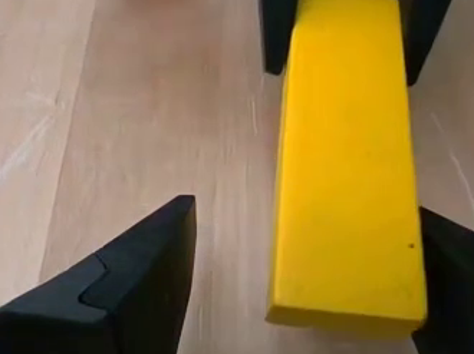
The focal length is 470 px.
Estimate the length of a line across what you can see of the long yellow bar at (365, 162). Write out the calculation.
Real span ≈ 2.4 cm
Edges: (279, 157), (412, 166)
Apparent span = sqrt((412 - 279)^2 + (166 - 157)^2) = 133 px
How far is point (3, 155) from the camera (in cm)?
14.5
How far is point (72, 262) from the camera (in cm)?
12.8
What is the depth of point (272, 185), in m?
0.14
